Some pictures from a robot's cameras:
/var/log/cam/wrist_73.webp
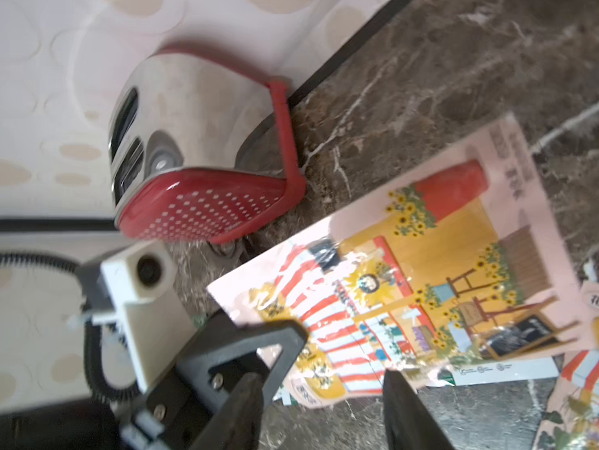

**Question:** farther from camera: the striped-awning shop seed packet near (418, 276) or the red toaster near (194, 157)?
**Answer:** The red toaster

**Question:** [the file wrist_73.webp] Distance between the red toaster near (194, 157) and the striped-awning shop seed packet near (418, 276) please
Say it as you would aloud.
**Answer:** Twenty-six centimetres

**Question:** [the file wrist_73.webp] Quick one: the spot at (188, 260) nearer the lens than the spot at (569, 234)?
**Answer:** No

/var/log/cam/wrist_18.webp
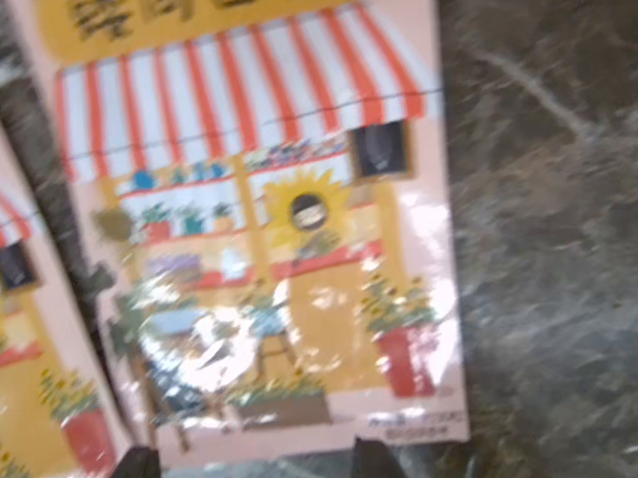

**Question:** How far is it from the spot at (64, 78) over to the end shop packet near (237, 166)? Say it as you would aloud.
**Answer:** Five centimetres

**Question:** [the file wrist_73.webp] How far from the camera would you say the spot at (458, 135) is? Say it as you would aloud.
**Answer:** Twenty-five centimetres

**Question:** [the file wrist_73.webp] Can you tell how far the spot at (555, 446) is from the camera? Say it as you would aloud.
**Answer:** Twenty centimetres

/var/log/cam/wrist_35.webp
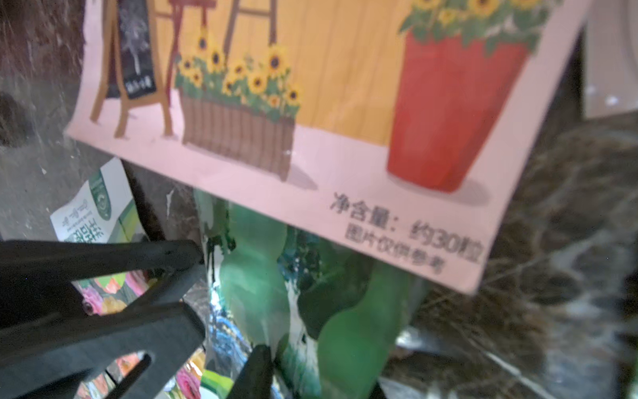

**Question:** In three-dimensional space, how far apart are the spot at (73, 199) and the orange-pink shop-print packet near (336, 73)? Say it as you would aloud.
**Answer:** Twenty centimetres

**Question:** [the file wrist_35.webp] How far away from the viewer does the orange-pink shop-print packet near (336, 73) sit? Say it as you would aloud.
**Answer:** Six centimetres

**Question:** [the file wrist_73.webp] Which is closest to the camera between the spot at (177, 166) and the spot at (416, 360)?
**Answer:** The spot at (416, 360)

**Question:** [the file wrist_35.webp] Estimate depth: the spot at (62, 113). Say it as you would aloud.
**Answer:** Fifteen centimetres

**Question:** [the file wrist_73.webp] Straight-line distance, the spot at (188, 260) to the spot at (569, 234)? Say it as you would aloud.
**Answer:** Seventy centimetres

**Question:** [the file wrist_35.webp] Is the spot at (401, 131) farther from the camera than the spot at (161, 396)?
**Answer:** No

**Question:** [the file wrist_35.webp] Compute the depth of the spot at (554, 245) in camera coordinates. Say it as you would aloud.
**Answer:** Six centimetres

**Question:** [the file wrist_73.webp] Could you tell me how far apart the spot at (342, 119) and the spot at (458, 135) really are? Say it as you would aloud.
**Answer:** Fifteen centimetres

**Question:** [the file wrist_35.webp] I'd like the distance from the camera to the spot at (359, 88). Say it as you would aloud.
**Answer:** Six centimetres

